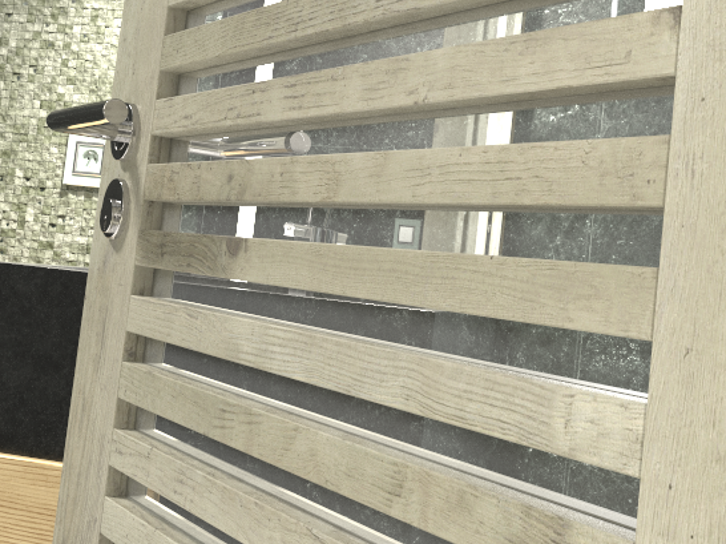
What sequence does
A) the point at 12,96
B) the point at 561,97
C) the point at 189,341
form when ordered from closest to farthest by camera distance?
the point at 561,97, the point at 189,341, the point at 12,96

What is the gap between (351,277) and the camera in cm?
81

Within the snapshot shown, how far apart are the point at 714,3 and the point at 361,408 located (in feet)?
1.31

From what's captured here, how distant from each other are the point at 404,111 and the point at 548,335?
0.71 ft

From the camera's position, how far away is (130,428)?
3.90 ft

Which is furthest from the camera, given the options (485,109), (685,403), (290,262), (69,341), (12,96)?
(12,96)

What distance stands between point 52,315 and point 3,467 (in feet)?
0.86

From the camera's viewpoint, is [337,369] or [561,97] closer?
[561,97]

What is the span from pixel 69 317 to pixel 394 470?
140 cm

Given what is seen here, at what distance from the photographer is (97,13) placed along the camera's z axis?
2.73 metres

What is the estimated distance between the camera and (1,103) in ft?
9.17

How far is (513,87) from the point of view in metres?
0.67

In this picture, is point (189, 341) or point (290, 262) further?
point (189, 341)

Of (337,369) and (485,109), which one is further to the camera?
(337,369)

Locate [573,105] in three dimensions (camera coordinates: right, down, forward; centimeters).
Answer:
(12, -9, 65)

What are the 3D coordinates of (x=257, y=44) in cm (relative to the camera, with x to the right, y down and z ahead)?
(-9, -19, 98)

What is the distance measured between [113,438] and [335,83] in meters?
0.49

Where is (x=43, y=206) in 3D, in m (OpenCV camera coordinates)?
(-0.74, -0.15, 2.75)

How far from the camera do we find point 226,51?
1.04 metres

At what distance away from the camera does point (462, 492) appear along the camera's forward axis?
680 millimetres

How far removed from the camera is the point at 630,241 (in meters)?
0.61

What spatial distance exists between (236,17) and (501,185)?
442 millimetres

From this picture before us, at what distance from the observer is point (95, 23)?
2734 mm
